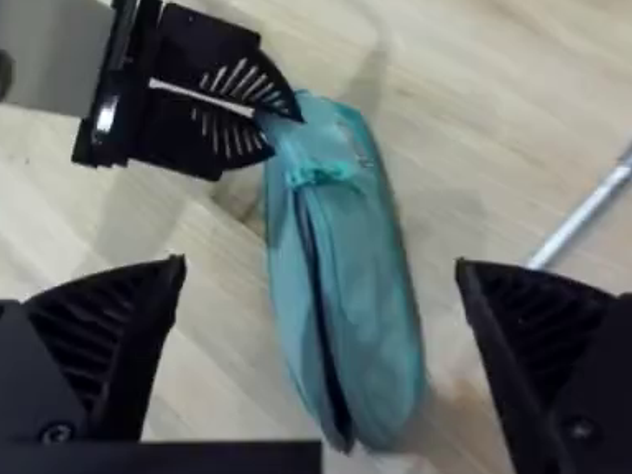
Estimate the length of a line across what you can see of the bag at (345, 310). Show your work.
Real span: about 22.3 cm
Opposite edges: (298, 93), (376, 448)
Span in pixels = sqrt((376 - 298)^2 + (448 - 93)^2) = 363 px
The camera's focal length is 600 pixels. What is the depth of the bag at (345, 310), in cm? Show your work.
Distance = focal length * real span / span in pixels = 600 * 22.3 / 363 = 36.9 cm
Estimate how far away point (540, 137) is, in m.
0.395
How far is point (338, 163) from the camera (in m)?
0.367
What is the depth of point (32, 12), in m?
0.227
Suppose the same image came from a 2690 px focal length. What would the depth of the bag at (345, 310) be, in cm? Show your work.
Distance = focal length * real span / span in pixels = 2690 * 22.3 / 363 = 165.3 cm
